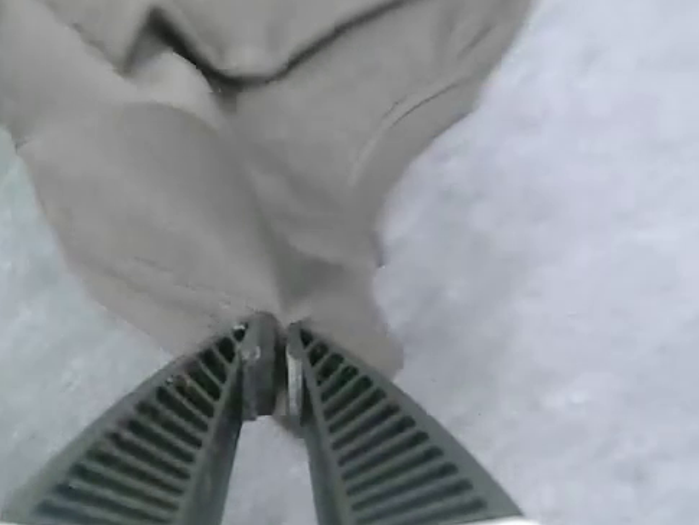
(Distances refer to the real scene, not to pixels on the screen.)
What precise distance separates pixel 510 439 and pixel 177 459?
0.307m

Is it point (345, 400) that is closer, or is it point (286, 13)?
point (345, 400)

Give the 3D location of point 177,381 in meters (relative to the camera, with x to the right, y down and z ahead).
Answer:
(-0.023, 0.016, 0.088)

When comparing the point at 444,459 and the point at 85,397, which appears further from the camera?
the point at 85,397

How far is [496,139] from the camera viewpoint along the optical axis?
35.6 centimetres

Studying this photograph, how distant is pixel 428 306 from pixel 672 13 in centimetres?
23.9

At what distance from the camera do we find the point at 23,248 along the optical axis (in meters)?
0.265

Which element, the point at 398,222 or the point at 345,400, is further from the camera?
the point at 398,222

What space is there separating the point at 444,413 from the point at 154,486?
0.934ft

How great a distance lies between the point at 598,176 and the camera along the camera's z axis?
1.249 ft

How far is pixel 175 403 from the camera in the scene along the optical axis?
0.278 feet

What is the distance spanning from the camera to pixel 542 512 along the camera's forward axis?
0.363 metres

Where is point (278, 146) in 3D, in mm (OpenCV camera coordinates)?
(-24, -40, 221)

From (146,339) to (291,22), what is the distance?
0.150m

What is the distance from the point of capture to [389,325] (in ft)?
1.087

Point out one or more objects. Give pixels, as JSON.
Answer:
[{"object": "green shirt", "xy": [212, 130]}]

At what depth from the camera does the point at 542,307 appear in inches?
14.40

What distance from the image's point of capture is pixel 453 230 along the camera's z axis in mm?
346
